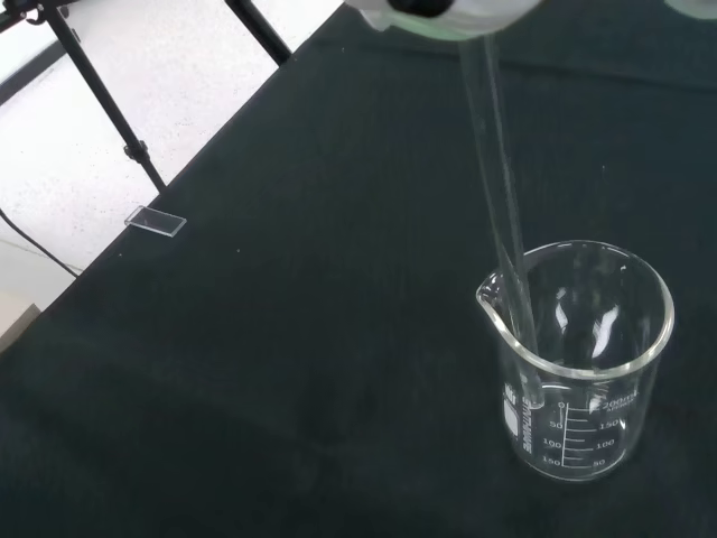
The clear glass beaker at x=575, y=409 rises 96 mm from the work surface.
